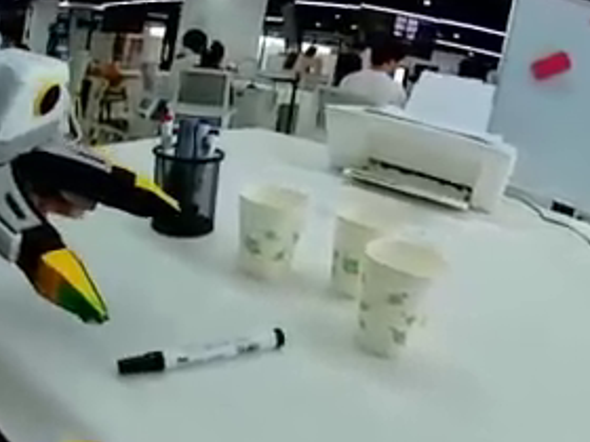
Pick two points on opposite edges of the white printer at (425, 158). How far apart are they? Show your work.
Physical size ≈ 41.9 cm
Edge pixels: (327, 133), (509, 180)
Size in the image = √((509 − 327)² + (180 − 133)²) = 188 px
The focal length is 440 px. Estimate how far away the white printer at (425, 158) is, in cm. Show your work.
Depth = focal length × physical size / size in the image = 440 × 41.9 / 188 = 98.1 cm
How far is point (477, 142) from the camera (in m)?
0.857
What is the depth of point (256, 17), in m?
4.943
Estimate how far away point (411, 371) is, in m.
0.353
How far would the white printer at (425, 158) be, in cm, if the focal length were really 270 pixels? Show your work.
Depth = focal length × physical size / size in the image = 270 × 41.9 / 188 = 60.2 cm
